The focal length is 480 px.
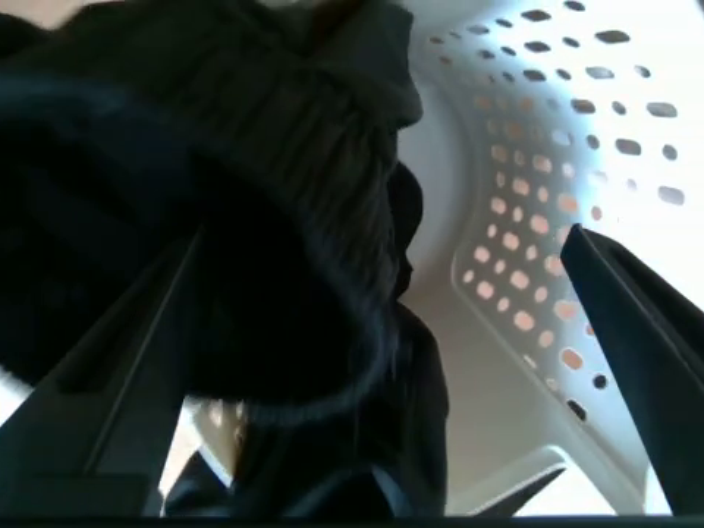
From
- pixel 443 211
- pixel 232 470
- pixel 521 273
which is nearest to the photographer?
pixel 232 470

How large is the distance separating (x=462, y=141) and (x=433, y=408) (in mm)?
317

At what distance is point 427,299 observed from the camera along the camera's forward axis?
582mm

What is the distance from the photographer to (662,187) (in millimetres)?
359

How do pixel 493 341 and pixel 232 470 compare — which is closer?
pixel 232 470

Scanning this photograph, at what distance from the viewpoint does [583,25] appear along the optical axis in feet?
0.95

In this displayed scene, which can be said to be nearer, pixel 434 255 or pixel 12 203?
pixel 12 203

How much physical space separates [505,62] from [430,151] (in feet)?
0.60

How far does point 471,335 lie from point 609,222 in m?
0.19

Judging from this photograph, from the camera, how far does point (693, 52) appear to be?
26.7 centimetres

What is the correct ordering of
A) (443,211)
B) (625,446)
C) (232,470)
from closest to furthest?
(232,470)
(625,446)
(443,211)

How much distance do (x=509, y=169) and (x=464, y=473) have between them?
306mm

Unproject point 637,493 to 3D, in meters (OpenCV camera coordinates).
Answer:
(0.219, 0.176, 0.362)

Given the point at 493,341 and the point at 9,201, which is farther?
the point at 493,341

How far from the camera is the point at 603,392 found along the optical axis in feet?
1.35

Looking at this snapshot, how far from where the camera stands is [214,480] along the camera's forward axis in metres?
0.31

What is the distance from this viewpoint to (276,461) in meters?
0.29

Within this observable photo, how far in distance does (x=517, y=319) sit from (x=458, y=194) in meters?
0.17

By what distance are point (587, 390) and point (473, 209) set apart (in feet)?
0.80

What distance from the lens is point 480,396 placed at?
18.56 inches

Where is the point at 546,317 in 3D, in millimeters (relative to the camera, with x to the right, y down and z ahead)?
(195, 53, 479)

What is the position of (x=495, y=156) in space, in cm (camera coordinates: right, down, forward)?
(15.5, -11.7, 51.8)

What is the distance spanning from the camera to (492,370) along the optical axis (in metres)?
0.49
